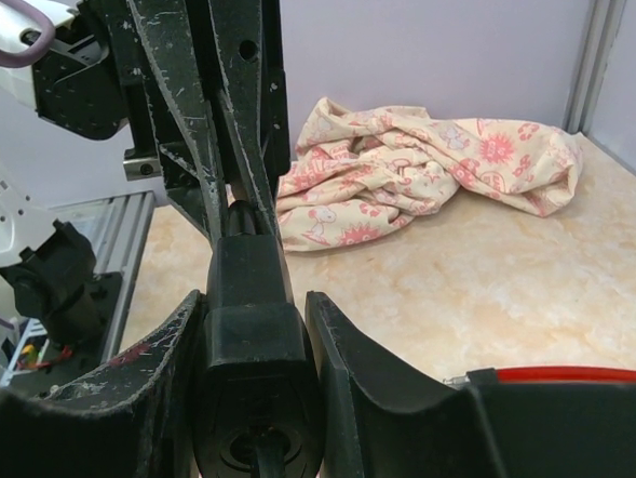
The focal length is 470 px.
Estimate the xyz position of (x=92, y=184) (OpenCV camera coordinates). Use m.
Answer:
(-0.391, -0.094, 0.775)

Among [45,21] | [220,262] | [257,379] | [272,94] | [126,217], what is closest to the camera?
[257,379]

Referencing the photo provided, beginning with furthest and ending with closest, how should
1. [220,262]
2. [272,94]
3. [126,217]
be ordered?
[126,217]
[272,94]
[220,262]

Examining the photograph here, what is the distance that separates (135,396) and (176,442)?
0.03 metres

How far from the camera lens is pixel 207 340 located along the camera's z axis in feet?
0.31

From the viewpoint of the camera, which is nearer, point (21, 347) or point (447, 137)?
point (21, 347)

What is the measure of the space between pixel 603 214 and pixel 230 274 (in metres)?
0.64

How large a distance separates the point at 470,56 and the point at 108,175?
61.6 cm

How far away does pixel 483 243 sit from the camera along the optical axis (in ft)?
1.99

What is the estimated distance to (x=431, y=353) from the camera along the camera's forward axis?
1.602 ft

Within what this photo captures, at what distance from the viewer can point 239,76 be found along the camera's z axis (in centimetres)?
16.8

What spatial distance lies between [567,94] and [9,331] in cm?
91.0

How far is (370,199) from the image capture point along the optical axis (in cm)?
63.1

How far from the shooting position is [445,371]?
18.53 inches

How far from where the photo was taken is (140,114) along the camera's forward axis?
0.20 meters

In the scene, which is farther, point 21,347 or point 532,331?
point 21,347

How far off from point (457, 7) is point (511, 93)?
0.18 metres

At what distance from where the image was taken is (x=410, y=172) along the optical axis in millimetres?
629

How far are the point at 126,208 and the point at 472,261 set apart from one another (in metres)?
0.55

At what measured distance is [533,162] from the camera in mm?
624

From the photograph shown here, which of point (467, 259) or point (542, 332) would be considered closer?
point (542, 332)

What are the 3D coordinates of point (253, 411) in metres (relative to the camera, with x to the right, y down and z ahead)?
(-0.013, 0.034, 0.091)

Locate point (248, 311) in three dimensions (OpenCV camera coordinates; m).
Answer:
(-0.015, 0.016, 0.101)
